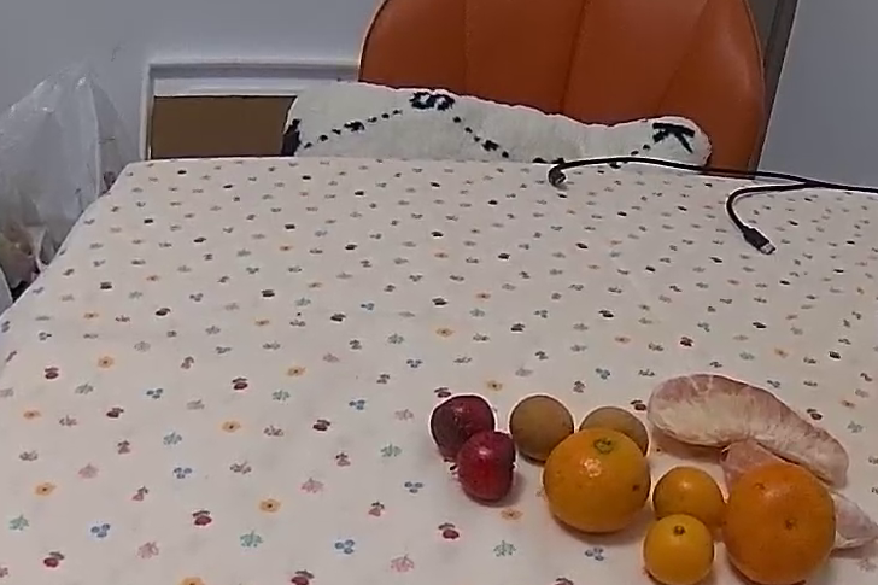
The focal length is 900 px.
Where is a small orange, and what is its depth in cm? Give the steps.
Location: (779, 531)
Edge pixels: (725, 519), (833, 530)
Size in pixels = √((833 - 725)² + (530 - 519)²) = 109 px
Real size ≈ 3.8 cm
Distance from the camera = focal length · real size / size in pixels = 900 · 3.8 / 109 = 31.4 cm
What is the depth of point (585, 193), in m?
0.61
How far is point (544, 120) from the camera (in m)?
0.96
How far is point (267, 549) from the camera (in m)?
0.29
